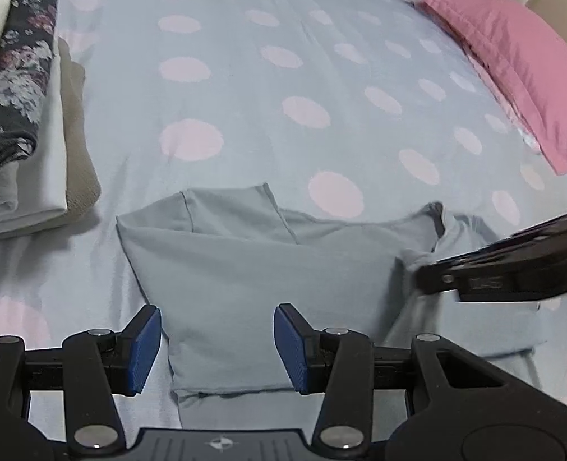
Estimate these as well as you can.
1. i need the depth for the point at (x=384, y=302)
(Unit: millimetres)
401 mm.
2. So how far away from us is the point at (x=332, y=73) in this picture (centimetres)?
67.6 cm.
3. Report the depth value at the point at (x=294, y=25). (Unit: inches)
29.7 in.
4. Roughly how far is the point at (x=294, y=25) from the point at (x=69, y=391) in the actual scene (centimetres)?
81.8 cm.
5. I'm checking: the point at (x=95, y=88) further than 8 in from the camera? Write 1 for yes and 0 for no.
1
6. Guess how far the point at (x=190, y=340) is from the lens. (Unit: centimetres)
30.9 cm.
